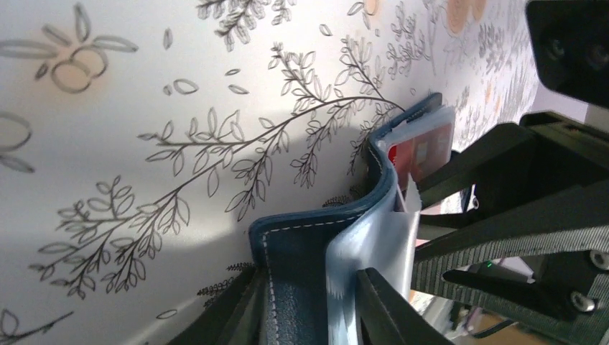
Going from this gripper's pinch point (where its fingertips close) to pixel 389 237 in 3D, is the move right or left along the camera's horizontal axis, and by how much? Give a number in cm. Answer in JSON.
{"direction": "right", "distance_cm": 2.6}

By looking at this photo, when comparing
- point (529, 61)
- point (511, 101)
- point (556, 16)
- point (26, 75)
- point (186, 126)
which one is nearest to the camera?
point (26, 75)

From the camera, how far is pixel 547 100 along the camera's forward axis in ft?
1.977

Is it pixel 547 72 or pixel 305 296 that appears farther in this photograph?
pixel 547 72

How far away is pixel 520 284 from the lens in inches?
5.12

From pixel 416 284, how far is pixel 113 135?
0.372ft

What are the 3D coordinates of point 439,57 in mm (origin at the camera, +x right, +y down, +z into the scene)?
(75, -63, 172)

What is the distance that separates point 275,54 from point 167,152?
0.126 ft

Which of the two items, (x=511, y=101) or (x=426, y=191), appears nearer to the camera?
(x=426, y=191)

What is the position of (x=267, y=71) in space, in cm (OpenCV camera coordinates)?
(-1.0, -2.7, 8.3)

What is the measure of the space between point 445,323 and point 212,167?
1.397 ft

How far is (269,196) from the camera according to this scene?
0.095 metres

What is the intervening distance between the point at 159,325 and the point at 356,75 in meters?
0.099

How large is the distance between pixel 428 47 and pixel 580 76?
63 mm

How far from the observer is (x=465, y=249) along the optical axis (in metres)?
0.111

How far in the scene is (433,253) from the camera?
0.115 m

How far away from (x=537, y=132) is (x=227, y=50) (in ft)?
0.464

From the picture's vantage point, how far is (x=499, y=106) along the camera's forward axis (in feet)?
1.093

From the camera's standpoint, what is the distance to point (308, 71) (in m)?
0.095

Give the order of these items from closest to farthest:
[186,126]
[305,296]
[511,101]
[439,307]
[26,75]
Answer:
[26,75] < [186,126] < [305,296] < [439,307] < [511,101]

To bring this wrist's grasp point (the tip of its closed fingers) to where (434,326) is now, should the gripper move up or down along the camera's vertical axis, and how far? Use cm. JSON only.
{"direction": "down", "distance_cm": 14.3}

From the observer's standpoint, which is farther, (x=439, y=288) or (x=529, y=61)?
(x=529, y=61)

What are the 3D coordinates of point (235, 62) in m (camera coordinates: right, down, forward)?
(-0.017, -0.026, 0.075)

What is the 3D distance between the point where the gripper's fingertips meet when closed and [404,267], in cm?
3.5

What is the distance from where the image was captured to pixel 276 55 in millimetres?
83

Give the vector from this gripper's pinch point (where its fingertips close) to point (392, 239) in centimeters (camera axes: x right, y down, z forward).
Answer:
(2.7, -1.2, 0.8)

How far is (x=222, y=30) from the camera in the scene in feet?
0.229
